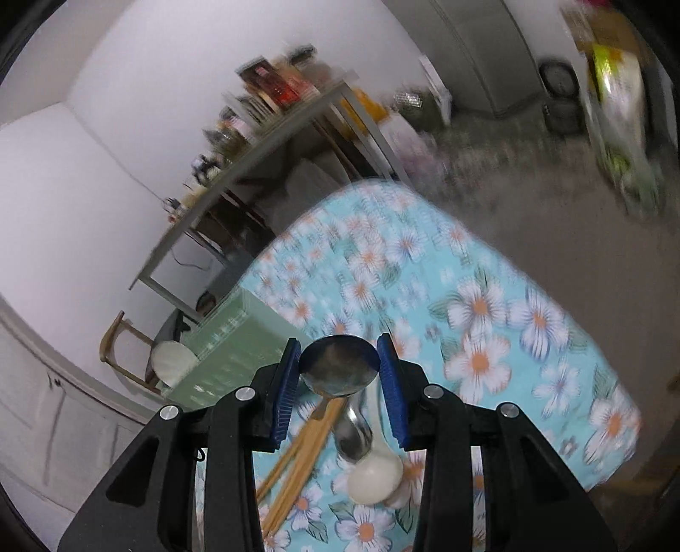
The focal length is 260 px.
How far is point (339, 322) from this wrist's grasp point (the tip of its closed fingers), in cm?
21.8

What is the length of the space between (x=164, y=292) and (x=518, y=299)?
49.07 inches

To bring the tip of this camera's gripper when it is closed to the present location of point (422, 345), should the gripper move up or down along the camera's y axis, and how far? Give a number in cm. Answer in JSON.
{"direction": "down", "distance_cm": 2.9}

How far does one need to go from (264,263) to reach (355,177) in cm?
102.9

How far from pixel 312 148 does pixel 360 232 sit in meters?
1.401

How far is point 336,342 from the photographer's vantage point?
113 mm

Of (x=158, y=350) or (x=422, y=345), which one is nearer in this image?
(x=422, y=345)

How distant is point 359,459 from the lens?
213mm

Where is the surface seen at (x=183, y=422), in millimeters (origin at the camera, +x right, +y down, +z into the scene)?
(-50, 46, 65)

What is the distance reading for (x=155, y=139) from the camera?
1558 mm

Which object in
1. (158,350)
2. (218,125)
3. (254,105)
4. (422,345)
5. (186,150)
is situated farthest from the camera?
(186,150)

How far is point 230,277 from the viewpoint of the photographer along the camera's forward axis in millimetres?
1153

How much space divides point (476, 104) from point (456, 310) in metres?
1.892

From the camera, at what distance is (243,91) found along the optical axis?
1.492 m

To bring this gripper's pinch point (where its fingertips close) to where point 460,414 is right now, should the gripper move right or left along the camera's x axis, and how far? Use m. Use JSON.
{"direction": "right", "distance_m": 0.037}

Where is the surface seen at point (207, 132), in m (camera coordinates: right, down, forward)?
(-0.862, -0.994, 1.387)

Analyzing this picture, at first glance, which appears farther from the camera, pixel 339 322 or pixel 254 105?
pixel 254 105

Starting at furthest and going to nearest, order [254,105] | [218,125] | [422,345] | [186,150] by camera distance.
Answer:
[186,150] > [218,125] > [254,105] > [422,345]

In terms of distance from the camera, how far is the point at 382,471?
18.9 centimetres

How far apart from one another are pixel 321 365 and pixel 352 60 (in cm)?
216.3

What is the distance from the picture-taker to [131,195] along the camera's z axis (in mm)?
1630

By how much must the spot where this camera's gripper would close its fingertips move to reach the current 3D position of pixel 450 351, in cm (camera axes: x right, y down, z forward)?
(10.8, 3.2, 10.0)

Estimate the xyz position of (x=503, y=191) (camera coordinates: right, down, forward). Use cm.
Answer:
(74.1, -40.0, 94.4)

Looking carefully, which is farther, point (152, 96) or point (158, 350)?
point (152, 96)

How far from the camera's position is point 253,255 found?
1133 mm

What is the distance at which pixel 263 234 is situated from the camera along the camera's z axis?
1343mm

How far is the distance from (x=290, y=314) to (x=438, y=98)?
1970mm
